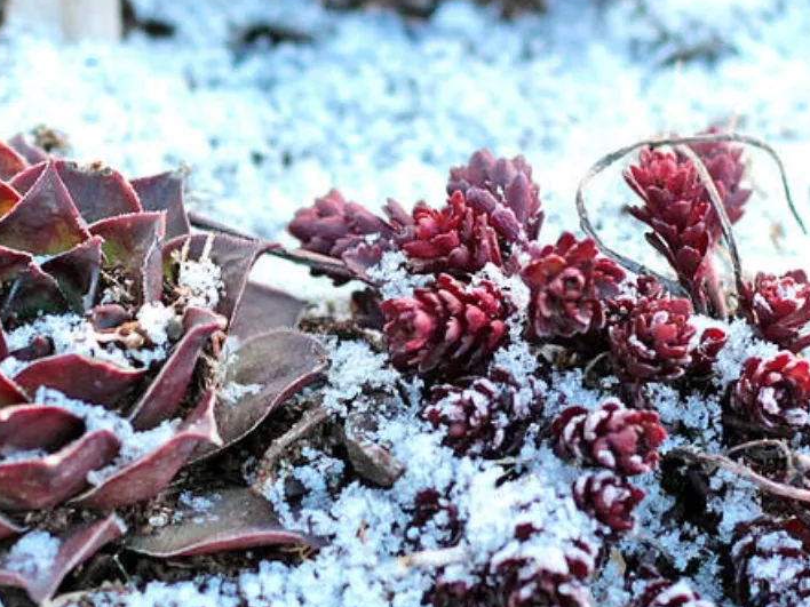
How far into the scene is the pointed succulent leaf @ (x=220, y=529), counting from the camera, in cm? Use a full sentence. The range from the camera to the pointed succulent leaf @ (x=220, y=529) is 31.8 centimeters.
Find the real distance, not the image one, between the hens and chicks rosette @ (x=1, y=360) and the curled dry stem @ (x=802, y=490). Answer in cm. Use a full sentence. The curled dry stem @ (x=802, y=490) lies at a distance from the hens and chicks rosette @ (x=1, y=360) of about 12.9 centimeters.
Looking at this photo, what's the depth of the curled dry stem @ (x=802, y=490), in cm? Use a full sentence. The z-distance from the camera to the curled dry stem @ (x=802, y=490) is 31.7 centimeters.
